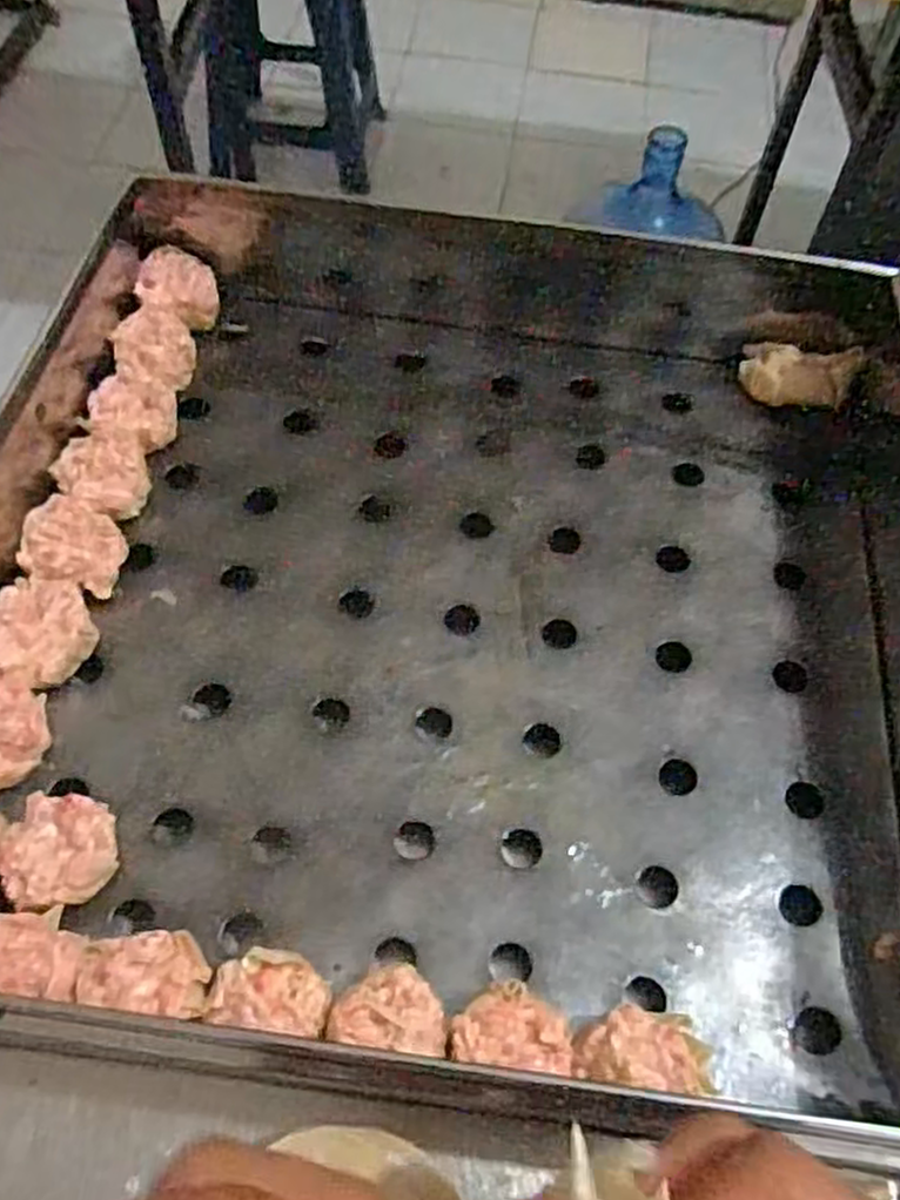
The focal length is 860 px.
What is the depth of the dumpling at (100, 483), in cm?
39.8
